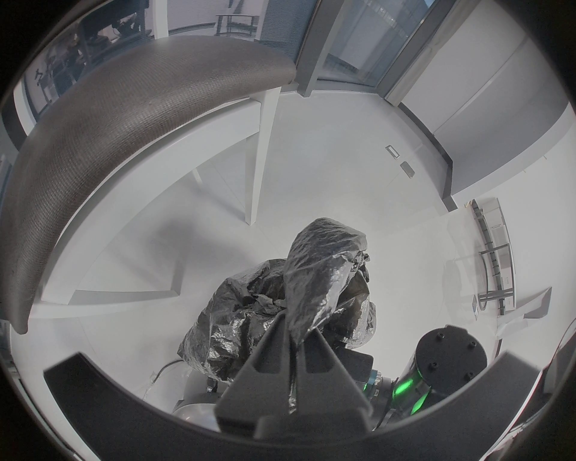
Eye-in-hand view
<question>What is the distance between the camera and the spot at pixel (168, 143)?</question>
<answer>10.0 cm</answer>
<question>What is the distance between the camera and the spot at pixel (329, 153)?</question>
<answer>71.8 cm</answer>
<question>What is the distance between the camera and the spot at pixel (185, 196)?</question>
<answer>47.4 cm</answer>
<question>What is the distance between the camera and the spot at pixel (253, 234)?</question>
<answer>49.8 cm</answer>
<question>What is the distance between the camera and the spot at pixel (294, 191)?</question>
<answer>58.8 cm</answer>
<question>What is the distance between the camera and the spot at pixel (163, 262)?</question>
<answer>39.5 cm</answer>
